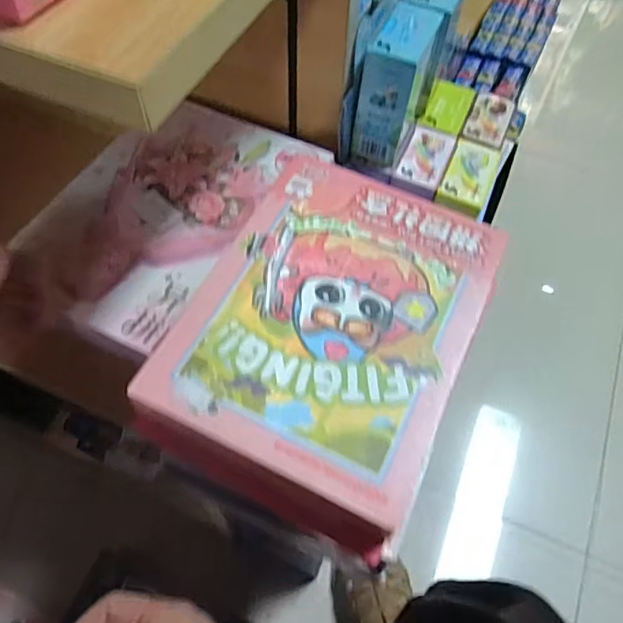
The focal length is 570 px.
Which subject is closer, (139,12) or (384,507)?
(139,12)

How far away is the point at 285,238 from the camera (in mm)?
363

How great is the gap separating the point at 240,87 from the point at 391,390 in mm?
338

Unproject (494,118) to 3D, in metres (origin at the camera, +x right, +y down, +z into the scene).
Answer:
(0.192, -0.202, 0.594)

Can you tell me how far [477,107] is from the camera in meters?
0.601

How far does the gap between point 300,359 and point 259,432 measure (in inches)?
1.86

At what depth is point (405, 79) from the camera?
46.5cm

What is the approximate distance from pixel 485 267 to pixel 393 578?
21.43 inches

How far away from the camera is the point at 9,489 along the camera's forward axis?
90.1cm

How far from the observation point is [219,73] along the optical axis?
0.505m

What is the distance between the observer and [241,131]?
1.688 feet

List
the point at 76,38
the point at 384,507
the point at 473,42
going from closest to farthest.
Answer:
the point at 76,38
the point at 384,507
the point at 473,42

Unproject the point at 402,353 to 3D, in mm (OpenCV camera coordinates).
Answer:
(52, 24, 326)

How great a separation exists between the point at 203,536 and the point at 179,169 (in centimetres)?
48.3

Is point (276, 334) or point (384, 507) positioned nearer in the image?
point (384, 507)

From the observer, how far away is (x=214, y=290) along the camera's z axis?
1.124 ft

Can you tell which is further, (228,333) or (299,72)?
(299,72)

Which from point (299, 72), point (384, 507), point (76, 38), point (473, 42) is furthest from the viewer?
point (473, 42)

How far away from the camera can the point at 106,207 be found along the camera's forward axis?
0.466 m

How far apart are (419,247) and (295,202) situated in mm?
88

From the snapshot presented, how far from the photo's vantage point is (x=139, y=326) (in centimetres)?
40.7

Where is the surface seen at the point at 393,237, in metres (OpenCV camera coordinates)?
(0.054, -0.048, 0.369)

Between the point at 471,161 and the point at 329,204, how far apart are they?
9.41 inches
